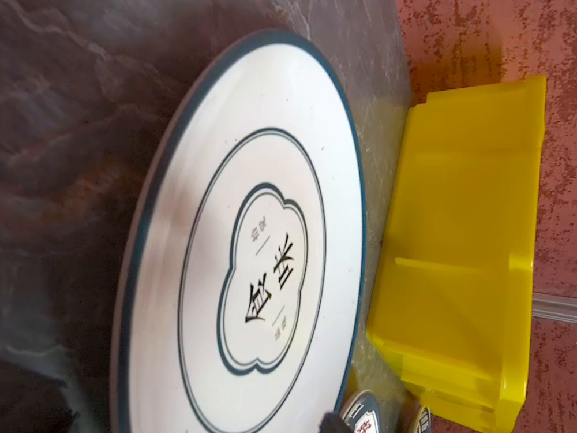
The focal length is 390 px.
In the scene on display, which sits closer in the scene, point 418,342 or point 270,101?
point 270,101

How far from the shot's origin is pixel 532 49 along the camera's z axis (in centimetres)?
40.0

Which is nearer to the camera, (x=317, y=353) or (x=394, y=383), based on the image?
(x=317, y=353)

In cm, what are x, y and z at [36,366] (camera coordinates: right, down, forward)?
(-5.8, 3.2, 7.9)

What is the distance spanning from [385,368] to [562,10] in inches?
12.53

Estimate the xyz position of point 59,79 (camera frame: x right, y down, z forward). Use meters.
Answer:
(-0.052, -0.029, 0.079)

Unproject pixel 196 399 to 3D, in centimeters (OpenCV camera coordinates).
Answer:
(-3.2, 5.8, 12.8)

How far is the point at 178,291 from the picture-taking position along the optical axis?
0.115m

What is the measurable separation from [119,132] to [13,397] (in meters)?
0.064

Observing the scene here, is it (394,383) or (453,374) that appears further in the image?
(394,383)

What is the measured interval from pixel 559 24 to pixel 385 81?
157 mm

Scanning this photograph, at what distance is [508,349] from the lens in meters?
0.285

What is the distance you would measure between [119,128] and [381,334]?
0.278 meters

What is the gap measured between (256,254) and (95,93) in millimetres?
87

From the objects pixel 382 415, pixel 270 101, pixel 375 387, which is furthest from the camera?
pixel 382 415

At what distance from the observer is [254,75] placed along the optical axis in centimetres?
13.1

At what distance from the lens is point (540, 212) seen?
0.614 meters

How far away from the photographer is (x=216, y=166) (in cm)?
12.7

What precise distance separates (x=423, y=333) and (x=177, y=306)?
0.244 m

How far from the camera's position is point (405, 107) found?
1.306 feet

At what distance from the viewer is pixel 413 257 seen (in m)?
0.342

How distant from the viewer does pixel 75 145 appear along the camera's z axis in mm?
84

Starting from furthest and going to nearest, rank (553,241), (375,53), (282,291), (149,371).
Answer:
(553,241)
(375,53)
(282,291)
(149,371)
